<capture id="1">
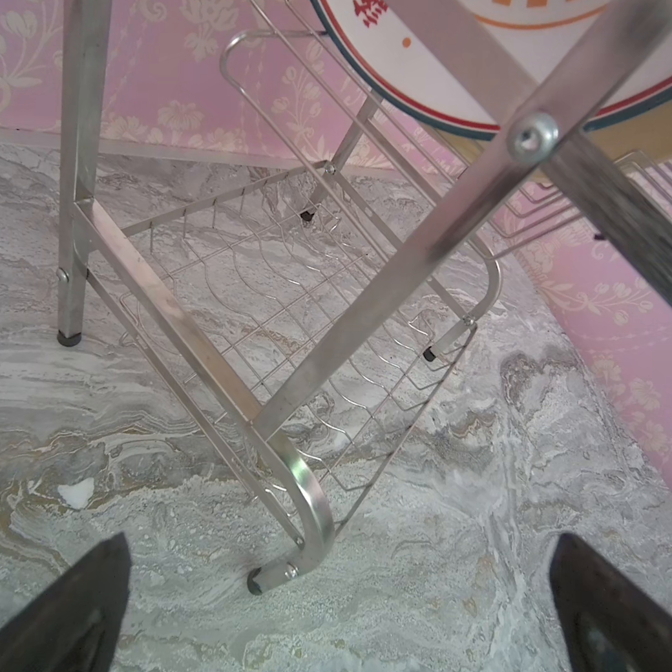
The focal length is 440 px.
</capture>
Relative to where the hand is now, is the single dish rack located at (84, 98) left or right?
left

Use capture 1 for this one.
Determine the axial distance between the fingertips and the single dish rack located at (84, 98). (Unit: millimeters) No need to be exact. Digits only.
154

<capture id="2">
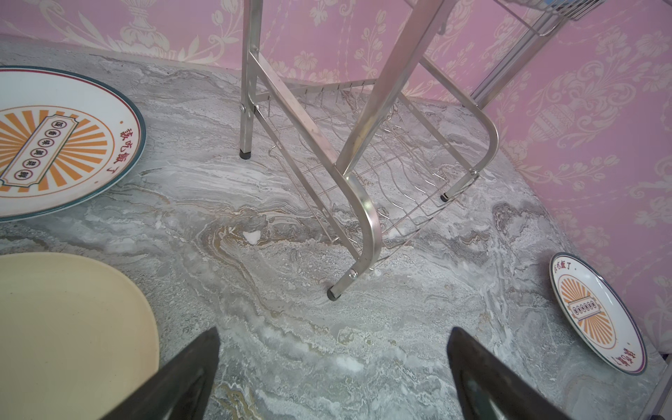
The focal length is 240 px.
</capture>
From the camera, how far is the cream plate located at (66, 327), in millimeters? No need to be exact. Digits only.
198

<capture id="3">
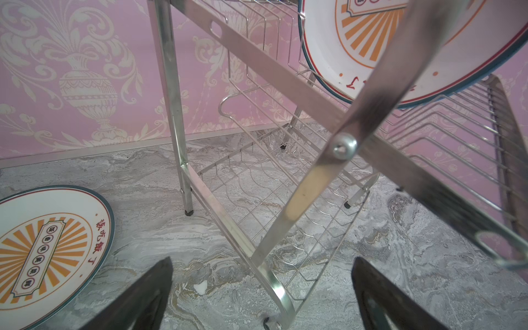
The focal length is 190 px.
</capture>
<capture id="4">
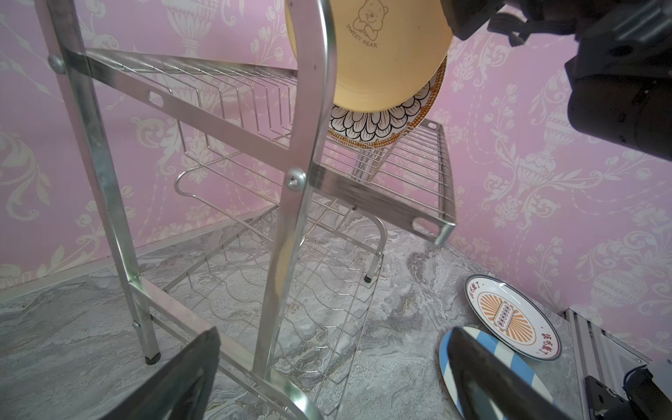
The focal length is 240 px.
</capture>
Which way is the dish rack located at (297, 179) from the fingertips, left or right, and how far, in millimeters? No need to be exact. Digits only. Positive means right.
-16

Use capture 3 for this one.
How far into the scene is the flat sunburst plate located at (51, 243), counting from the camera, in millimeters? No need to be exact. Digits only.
286

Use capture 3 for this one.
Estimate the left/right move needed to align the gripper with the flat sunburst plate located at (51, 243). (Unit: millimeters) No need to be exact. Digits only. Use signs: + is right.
-326

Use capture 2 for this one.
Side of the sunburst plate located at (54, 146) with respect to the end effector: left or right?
left

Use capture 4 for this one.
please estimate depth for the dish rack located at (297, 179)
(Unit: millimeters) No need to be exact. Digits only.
104

